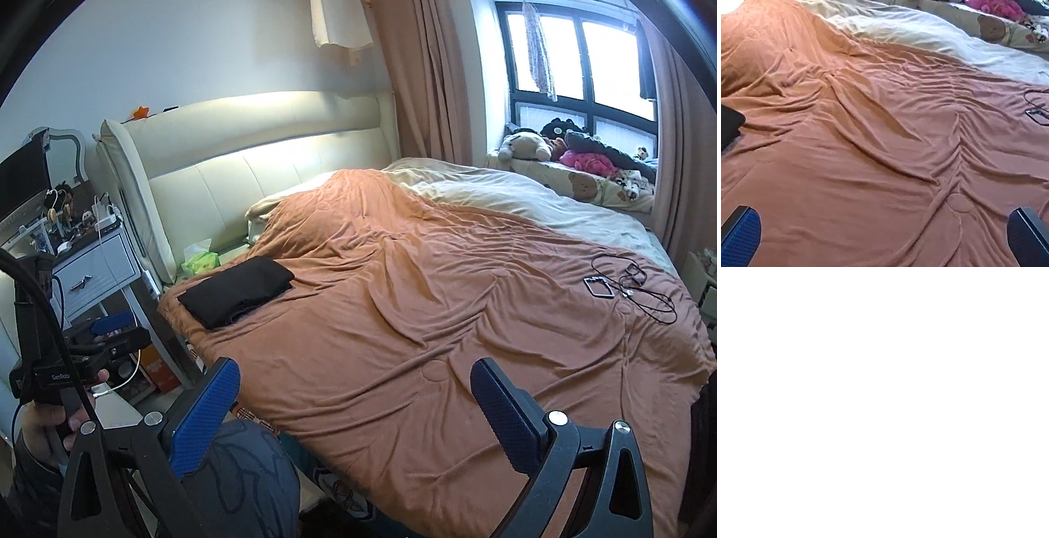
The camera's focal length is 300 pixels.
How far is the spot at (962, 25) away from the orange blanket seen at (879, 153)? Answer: Roughly 148.5 centimetres.
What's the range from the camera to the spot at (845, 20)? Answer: Roughly 124.5 centimetres.
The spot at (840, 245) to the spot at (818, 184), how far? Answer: Roughly 12.9 centimetres.
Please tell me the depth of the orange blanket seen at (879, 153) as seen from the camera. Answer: Roughly 56.0 centimetres.
